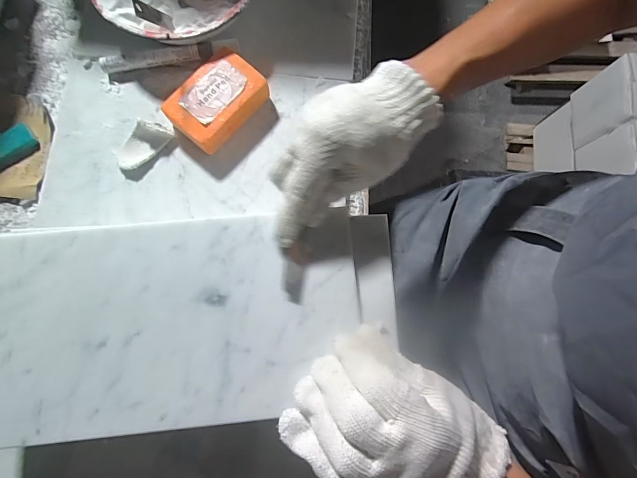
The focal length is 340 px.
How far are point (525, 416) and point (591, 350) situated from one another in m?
0.14

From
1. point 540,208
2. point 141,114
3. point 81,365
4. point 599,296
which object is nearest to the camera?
point 599,296

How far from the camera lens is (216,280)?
261 millimetres

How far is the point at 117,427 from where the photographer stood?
0.24 metres

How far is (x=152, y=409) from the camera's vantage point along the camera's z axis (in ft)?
0.80

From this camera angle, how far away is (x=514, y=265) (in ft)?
1.03

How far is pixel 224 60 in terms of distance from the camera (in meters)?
0.34

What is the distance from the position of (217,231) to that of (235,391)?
11.9 centimetres

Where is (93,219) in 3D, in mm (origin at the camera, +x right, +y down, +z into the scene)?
(-221, -19, 336)

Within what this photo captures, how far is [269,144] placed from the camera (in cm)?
35.7

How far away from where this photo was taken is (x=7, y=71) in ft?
1.25

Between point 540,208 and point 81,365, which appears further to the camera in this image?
point 540,208

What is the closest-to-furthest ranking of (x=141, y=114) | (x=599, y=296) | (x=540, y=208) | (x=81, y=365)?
(x=599, y=296) → (x=81, y=365) → (x=540, y=208) → (x=141, y=114)

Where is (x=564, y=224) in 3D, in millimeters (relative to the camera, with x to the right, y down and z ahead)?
(207, -12, 288)

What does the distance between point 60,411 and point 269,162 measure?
265 mm

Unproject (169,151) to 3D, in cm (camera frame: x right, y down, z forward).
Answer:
(-15.6, -9.1, 35.6)

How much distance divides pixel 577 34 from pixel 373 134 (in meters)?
0.19

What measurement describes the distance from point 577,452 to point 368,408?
19.8 centimetres

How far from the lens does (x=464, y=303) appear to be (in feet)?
1.19

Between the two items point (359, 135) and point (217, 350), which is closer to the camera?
point (359, 135)

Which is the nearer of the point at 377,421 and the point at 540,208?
the point at 377,421

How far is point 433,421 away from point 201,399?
6.25 inches

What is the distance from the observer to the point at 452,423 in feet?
0.71
